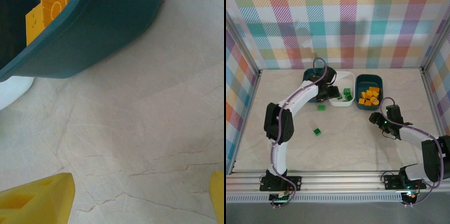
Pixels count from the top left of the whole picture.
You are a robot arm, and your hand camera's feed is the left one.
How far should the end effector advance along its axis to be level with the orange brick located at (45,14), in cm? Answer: 10.2
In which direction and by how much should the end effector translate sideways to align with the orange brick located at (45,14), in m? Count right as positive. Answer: -0.079
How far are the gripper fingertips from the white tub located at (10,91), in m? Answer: 0.191
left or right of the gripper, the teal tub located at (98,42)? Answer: left
